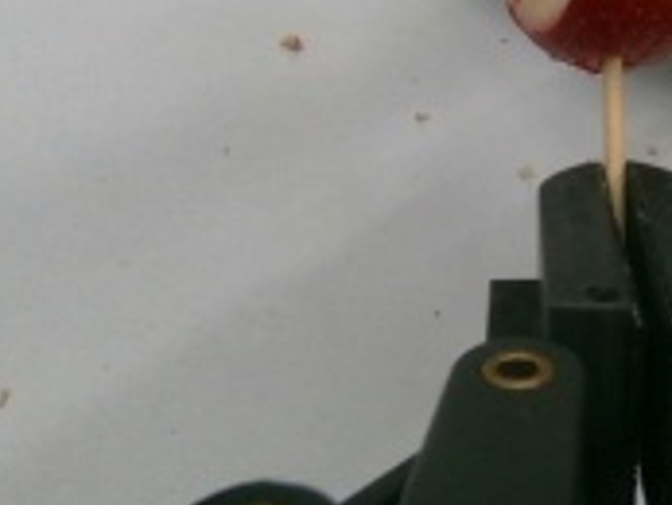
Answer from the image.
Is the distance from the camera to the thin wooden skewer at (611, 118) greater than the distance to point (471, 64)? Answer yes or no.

No.

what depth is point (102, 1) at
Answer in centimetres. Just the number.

18.6

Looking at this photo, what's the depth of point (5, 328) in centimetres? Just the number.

14.9

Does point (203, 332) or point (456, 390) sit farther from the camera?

point (203, 332)

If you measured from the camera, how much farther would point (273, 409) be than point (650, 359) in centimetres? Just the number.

6.1

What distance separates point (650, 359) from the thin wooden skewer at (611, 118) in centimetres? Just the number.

3.1

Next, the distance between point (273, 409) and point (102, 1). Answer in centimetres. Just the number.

9.8

